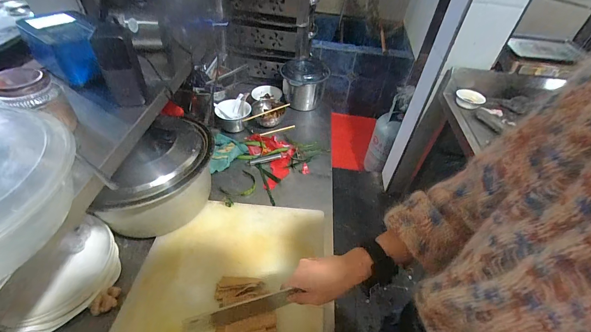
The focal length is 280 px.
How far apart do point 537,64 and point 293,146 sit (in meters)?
1.13

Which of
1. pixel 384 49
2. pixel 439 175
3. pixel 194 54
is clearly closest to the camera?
pixel 194 54

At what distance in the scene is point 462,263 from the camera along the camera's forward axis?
1.074 ft

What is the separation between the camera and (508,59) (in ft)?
3.96

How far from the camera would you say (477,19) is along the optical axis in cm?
110.4

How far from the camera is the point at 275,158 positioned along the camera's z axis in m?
0.89

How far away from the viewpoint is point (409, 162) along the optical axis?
1.55 m

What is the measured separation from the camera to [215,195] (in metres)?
0.79

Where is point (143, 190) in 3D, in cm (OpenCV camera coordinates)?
(-29.8, 4.8, 56.0)

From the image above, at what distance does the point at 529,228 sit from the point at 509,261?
0.04 metres

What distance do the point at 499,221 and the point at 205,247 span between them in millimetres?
574

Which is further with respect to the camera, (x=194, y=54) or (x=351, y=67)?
(x=351, y=67)

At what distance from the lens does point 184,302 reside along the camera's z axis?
58.8cm

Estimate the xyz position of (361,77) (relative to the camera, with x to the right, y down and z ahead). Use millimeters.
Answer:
(556, -748, 2418)

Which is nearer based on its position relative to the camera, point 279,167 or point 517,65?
point 279,167

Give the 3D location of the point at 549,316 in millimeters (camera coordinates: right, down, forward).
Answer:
(195, 116, 219)

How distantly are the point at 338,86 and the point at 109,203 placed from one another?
2.07 m

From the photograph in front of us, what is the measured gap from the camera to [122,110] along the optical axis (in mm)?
542

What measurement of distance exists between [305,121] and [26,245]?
85.5 cm

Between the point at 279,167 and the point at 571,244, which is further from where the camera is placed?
the point at 279,167

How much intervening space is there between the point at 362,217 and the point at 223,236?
1.20 meters

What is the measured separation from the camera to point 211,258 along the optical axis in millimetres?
654

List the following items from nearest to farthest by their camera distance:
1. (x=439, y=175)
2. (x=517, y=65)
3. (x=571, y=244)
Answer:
1. (x=571, y=244)
2. (x=517, y=65)
3. (x=439, y=175)
